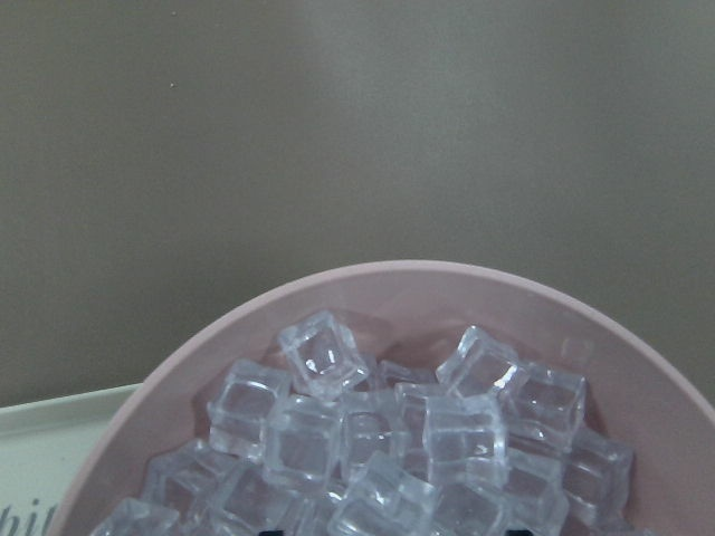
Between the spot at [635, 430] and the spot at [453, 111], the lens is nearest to the spot at [635, 430].
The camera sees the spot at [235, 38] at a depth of 32 cm.
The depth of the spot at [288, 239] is 27 cm.
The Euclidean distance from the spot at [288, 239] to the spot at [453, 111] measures 13 cm.
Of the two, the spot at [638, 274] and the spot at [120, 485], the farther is the spot at [638, 274].
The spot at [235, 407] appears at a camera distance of 17 cm.
